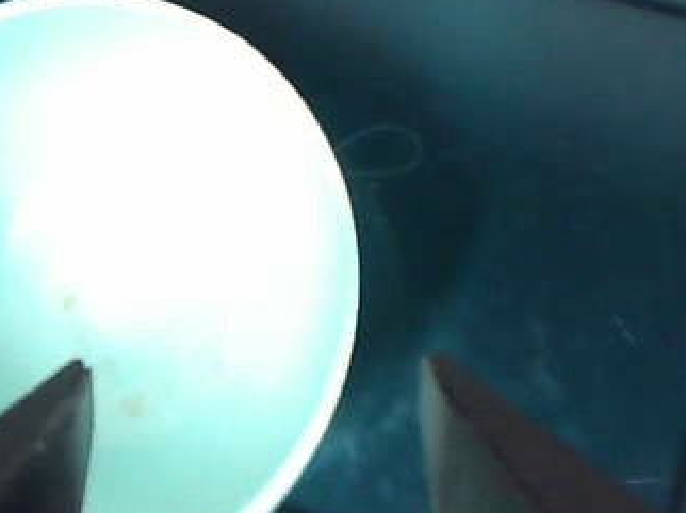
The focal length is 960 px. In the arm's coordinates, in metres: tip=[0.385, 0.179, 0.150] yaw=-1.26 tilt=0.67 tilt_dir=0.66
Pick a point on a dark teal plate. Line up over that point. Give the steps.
Dark teal plate: at (586, 139)
Where the gripper would land: (332, 396)
Error right in the image ≈ 0.052 m
Error up in the image ≈ 0.061 m
Image right, in the arm's axes = (cos(yaw), sin(yaw)) = (cos(-1.26), sin(-1.26)) = (0.306, -0.952)
Image up, in the arm's axes = (-sin(yaw), cos(yaw)) = (0.952, 0.306)
Move = error right · image right + error up · image up = 0.052 · (0.306, -0.952) + 0.061 · (0.952, 0.306) = (0.074, -0.031) m
New position = tip + move = (0.385, 0.179) + (0.074, -0.031) = (0.459, 0.148) m
Length of the move = √(0.074² + (-0.031)²) = 0.080 m
Already lined up (within 0.02 m)? 0.080 ≥ 0.02, so no
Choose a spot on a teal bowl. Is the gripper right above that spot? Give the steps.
Teal bowl: at (86, 177)
Where the gripper would land: (332, 396)
Error right in the image ≈ -0.072 m
Error up in the image ≈ 0.055 m
Image right, in the arm's axes = (cos(yaw), sin(yaw)) = (cos(-1.26), sin(-1.26)) = (0.306, -0.952)
Image up, in the arm's axes = (-sin(yaw), cos(yaw)) = (0.952, 0.306)
Move = error right · image right + error up · image up = -0.072 · (0.306, -0.952) + 0.055 · (0.952, 0.306) = (0.030, 0.085) m
New position = tip + move = (0.385, 0.179) + (0.030, 0.085) = (0.415, 0.264) m
Length of the move = √(0.030² + 0.085²) = 0.090 m
Lined up (within 0.02 m)? 0.090 ≥ 0.02, so no
